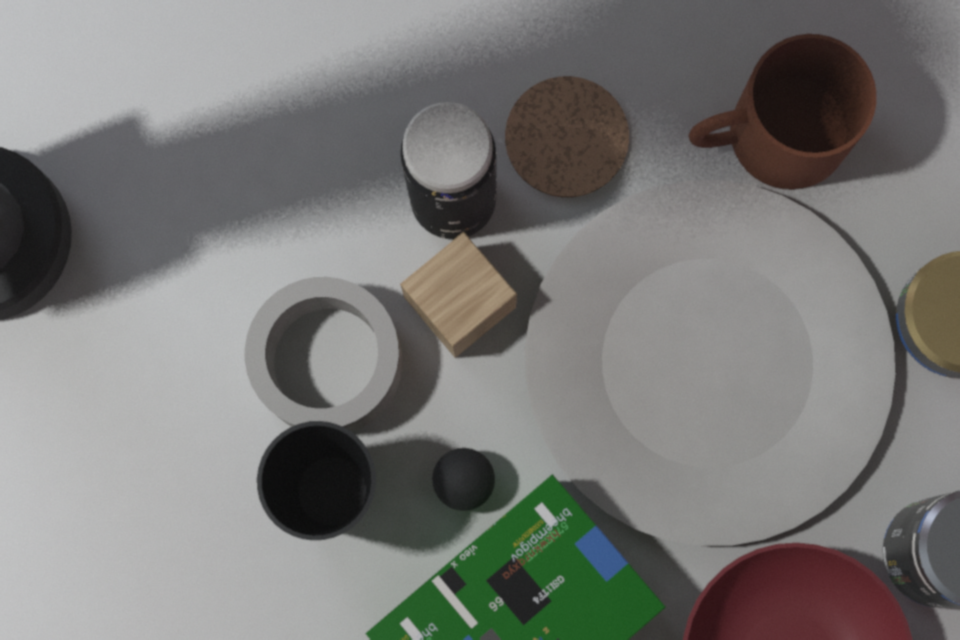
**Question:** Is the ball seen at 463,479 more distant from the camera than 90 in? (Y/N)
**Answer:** N

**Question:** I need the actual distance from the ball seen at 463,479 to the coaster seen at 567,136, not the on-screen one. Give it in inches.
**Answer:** 10.2 in

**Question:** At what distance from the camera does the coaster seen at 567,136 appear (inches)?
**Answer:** 47.8 in

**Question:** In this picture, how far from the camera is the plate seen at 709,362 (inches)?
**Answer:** 46.7 in

